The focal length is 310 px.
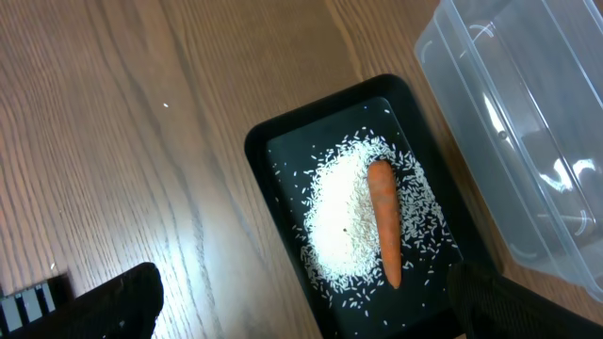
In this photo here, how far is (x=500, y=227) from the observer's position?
0.340m

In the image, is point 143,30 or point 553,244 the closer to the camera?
point 553,244

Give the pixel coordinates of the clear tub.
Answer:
(537, 160)

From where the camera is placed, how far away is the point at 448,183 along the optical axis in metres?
0.344

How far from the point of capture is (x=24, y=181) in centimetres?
33.6

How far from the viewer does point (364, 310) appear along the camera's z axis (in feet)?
1.088

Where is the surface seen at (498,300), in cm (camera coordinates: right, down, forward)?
(4.5, 3.0, 7.0)

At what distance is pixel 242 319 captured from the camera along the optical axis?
0.327 m

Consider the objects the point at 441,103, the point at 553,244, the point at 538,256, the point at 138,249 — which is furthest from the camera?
the point at 441,103

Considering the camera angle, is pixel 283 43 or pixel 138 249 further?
pixel 283 43

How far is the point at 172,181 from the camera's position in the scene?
343 mm

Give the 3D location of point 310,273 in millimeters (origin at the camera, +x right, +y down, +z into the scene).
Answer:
(7, 113, 334)

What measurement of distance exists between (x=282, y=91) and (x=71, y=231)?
28.1cm

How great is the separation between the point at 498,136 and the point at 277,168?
0.223 m

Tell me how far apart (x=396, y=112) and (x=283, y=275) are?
8.94 inches

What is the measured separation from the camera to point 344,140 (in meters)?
0.354

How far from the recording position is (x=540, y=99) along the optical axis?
0.372 metres

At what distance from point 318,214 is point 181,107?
20.0cm
